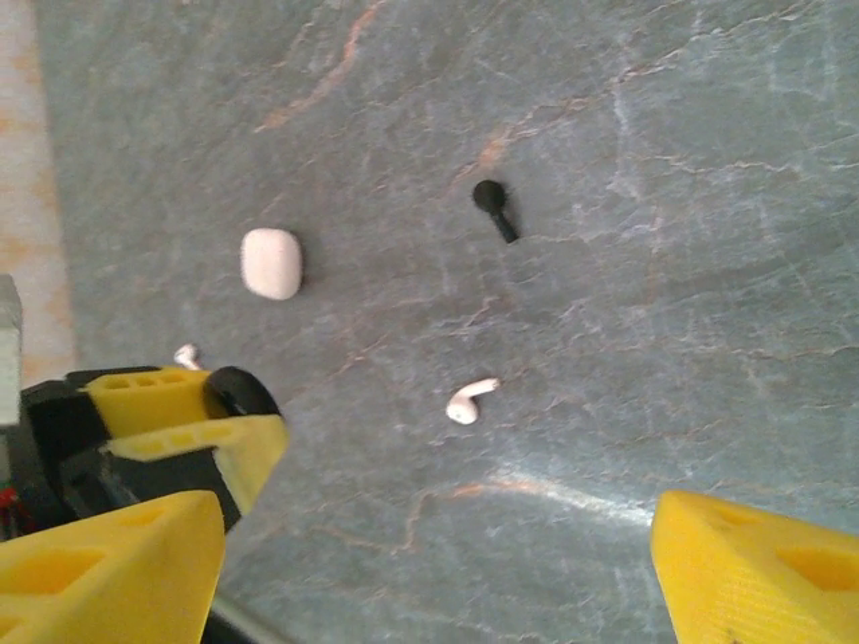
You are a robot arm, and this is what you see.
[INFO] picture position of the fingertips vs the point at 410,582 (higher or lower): higher
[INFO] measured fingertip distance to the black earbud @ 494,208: 7.1 inches
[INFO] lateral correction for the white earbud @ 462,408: right
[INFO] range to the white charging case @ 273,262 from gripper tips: 10.5 inches
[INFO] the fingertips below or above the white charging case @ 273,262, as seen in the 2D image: below
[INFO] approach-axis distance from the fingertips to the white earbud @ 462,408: 6.2 inches
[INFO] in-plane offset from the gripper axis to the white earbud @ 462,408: right: 0.5 inches, down: 3.5 inches
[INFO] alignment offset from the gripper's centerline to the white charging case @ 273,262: left: 4.0 inches, down: 1.6 inches
